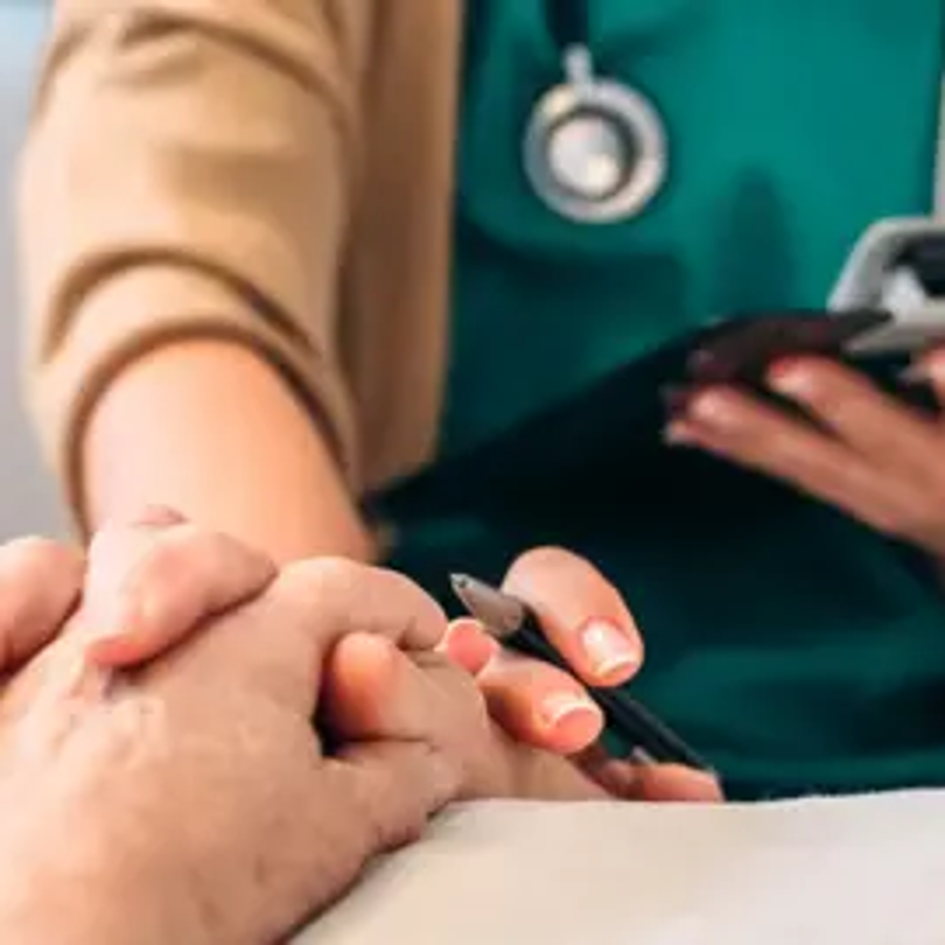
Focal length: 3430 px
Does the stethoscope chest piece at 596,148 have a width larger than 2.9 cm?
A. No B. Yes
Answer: B. Yes
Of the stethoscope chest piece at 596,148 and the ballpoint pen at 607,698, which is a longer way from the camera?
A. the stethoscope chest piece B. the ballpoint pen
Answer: A. the stethoscope chest piece
